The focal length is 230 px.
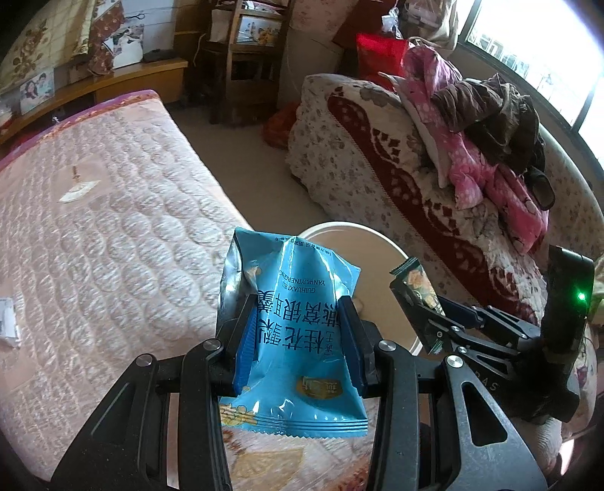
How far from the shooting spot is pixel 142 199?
0.23m

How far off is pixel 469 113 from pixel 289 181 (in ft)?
2.62

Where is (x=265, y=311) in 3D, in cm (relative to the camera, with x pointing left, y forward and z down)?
(1.6, 11.1, 3.2)

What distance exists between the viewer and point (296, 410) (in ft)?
0.28

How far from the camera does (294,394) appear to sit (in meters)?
0.09

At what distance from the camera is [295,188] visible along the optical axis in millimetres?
1015

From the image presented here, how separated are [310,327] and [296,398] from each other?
0.04 meters

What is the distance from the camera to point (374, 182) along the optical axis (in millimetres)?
653

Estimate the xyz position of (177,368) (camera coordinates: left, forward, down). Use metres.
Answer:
(0.044, 0.068, 0.045)

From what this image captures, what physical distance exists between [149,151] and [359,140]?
22.05 inches

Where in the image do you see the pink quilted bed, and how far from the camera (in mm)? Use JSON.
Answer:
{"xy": [113, 234], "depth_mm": 192}

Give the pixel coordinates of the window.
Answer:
[536,57]

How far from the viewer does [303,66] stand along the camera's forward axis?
1.16 meters

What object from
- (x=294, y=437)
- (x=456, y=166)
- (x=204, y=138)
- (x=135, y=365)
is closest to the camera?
(x=135, y=365)

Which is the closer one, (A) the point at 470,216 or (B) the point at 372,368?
(B) the point at 372,368

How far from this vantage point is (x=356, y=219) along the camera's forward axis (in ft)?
2.60

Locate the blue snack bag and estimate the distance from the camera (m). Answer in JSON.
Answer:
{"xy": [291, 332], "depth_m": 0.110}

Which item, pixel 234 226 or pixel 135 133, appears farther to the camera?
pixel 135 133

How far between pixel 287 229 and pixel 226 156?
0.53m

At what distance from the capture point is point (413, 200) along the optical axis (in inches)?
21.80
